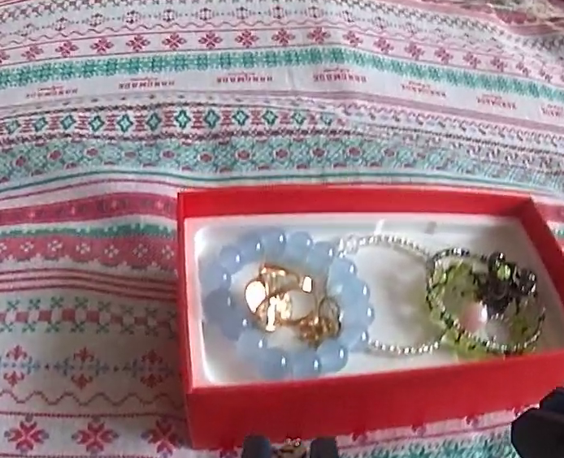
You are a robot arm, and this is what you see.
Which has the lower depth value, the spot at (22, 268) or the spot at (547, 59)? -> The spot at (22, 268).
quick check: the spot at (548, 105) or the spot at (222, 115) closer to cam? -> The spot at (222, 115).
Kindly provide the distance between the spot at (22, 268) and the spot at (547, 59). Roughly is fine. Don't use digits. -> Fifty-one centimetres.
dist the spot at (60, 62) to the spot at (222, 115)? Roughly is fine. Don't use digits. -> Fifteen centimetres.
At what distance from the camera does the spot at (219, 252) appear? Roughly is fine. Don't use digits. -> Twenty-one centimetres.
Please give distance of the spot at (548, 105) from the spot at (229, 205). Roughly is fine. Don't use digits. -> Thirty-five centimetres.
